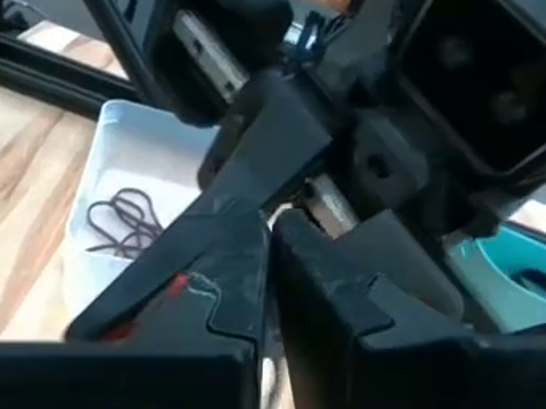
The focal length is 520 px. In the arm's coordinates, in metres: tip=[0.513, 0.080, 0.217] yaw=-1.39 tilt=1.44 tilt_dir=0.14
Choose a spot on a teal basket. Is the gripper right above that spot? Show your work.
Teal basket: at (519, 299)
Going straight down, the gripper lands: below the image
Error right in the image: about 0.268 m
Error up in the image: about 0.198 m
Image right, in the arm's axes = (cos(yaw), sin(yaw)) = (cos(-1.39), sin(-1.39)) = (0.180, -0.984)
Image up, in the arm's axes = (-sin(yaw), cos(yaw)) = (0.984, 0.180)
Move = error right * image right + error up * image up = 0.268 * (0.180, -0.984) + 0.198 * (0.984, 0.180) = (0.243, -0.228) m
Target = tip + move = (0.513, 0.080) + (0.243, -0.228) = (0.756, -0.148) m
Distance to move = sqrt(0.243^2 + (-0.228)^2) = 0.333 m
Lined up (within 0.02 m)? 0.333 >= 0.02, so no
